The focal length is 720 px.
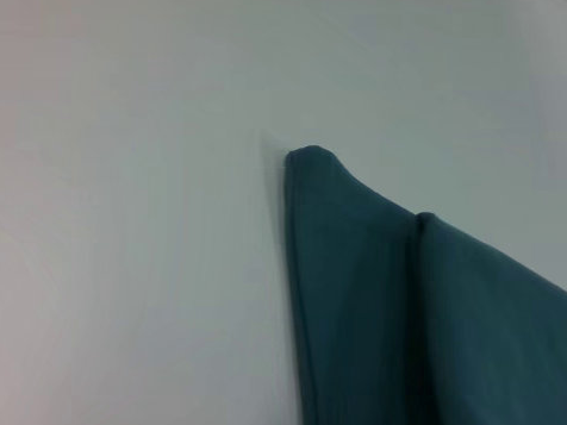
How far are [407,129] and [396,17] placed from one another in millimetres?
142

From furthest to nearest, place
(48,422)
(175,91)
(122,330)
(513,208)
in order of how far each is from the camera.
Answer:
(513,208)
(175,91)
(122,330)
(48,422)

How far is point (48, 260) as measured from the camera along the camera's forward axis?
0.21 metres

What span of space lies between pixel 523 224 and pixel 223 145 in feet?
0.77

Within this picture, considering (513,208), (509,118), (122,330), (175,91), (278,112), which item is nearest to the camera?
(122,330)

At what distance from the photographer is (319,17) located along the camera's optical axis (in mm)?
438

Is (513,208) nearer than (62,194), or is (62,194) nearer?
(62,194)

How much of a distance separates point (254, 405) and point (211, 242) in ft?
0.20

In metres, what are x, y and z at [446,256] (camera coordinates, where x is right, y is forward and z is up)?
(0.078, 0.348, -0.021)

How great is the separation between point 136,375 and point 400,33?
37.6 centimetres

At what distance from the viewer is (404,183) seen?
0.38m

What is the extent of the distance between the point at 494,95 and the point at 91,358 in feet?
1.48

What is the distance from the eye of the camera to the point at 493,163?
482 mm

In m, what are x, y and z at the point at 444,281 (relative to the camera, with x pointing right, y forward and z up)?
(0.074, 0.331, -0.032)

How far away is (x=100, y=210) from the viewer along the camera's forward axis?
0.23 meters

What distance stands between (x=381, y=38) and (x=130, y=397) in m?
0.35

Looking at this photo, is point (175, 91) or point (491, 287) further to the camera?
point (491, 287)

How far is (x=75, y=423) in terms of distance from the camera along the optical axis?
7.29 inches

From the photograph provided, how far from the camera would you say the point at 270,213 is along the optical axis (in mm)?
289

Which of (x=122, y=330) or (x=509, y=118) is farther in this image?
(x=509, y=118)

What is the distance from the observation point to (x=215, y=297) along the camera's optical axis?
0.24m

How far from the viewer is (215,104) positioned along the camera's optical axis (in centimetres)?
31.0

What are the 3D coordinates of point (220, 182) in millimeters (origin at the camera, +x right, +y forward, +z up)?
(-24, 280, 11)
